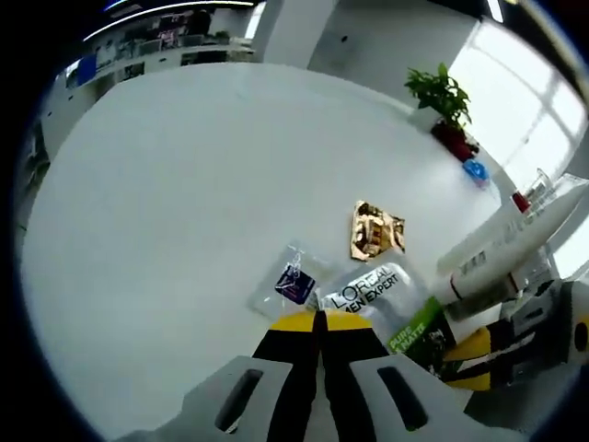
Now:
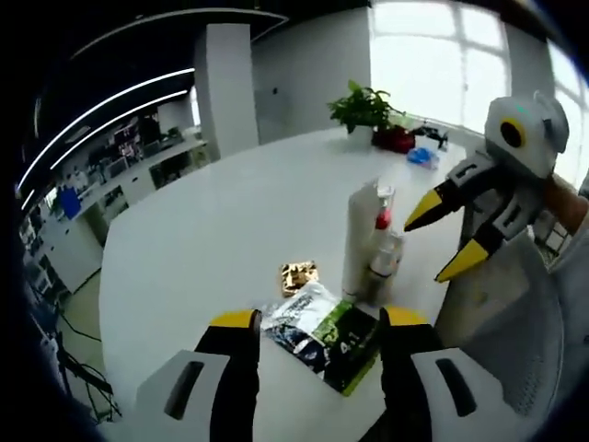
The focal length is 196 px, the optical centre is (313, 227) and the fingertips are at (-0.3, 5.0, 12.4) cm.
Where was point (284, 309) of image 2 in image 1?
[357, 280]
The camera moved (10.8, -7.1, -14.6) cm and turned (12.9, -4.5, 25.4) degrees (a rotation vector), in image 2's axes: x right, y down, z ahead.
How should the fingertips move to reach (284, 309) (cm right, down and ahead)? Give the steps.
Match in image 1: (357, 280)
Lens distortion: small
With the camera's turn undone = (357, 280) rotated by (-12.9, 4.5, -25.4) degrees = (408, 301)
Shift in x = 408 - 284 = 124 px
Pixels from centre = 408 - 313 = 95 px
Depth = (focal length * move right - pixels from centre * move ahead) / shift = (196 * 10.8 - 95 * (-14.6)) / 124 = (2116.8 - (-1387)) / 124 = 3503.8 / 124 = 28.3 cm
Right of the camera ~ -4.4 cm
Down from the camera ~ 12.8 cm
From the fingertips = (right, down, depth) - fingertips = (-4.4, 12.8, 28.3) - (-0.3, 5.0, 12.4) = (-4.1, 7.8, 15.9) cm
Between the fingers? no
